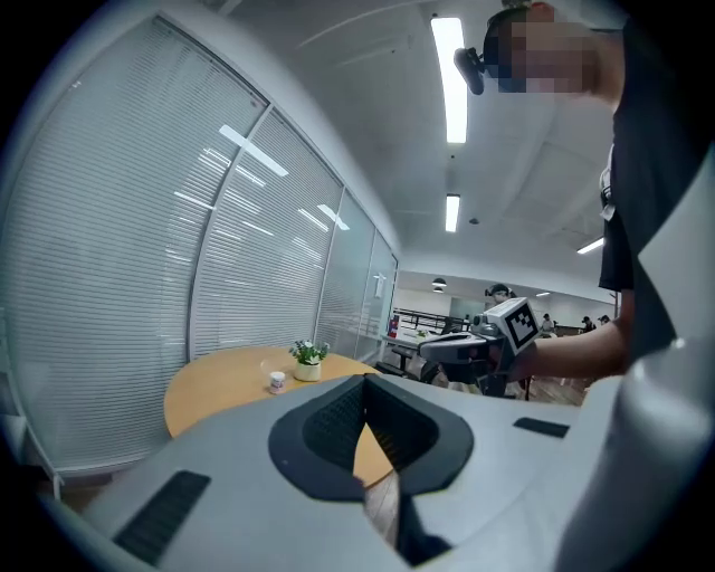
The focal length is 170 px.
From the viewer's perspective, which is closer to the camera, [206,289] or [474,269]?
[206,289]

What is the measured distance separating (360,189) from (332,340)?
2029 millimetres

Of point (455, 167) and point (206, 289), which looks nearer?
point (206, 289)

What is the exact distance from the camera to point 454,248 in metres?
4.017

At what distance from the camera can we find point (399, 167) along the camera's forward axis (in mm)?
2653

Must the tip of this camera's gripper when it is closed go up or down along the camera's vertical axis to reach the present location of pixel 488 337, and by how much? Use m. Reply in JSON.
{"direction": "down", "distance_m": 0.027}

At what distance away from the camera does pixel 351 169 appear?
187.2 centimetres

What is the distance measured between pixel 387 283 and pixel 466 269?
212.3 cm

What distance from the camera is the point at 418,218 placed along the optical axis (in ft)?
13.078

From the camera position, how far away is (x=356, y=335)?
2.602 meters

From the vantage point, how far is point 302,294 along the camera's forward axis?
57.24 inches

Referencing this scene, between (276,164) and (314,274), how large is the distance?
3.243ft

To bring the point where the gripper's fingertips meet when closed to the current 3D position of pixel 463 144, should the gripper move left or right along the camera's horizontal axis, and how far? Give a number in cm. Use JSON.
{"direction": "right", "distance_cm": 160.2}

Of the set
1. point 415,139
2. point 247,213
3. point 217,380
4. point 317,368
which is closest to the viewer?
point 217,380

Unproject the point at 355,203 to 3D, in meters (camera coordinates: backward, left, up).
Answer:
(-2.129, 0.071, 1.108)

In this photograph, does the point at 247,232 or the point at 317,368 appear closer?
the point at 317,368

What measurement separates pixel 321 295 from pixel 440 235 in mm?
3834

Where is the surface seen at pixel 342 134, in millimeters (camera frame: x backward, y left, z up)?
(-1598, 223, 1811)

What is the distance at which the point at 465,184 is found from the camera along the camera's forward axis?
268.2 cm

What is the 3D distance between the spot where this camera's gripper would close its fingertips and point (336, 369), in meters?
0.907

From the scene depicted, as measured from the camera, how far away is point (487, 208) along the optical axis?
3067 mm

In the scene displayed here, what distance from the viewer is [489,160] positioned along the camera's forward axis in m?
2.019

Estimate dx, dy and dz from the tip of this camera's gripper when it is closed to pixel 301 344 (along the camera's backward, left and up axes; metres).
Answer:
(-0.651, 0.298, -0.231)

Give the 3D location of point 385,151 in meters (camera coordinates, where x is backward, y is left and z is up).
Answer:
(-2.367, -0.418, 2.268)

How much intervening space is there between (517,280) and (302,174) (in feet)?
16.134

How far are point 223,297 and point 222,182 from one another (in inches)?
26.48

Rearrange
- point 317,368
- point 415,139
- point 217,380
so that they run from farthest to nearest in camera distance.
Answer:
point 415,139, point 317,368, point 217,380
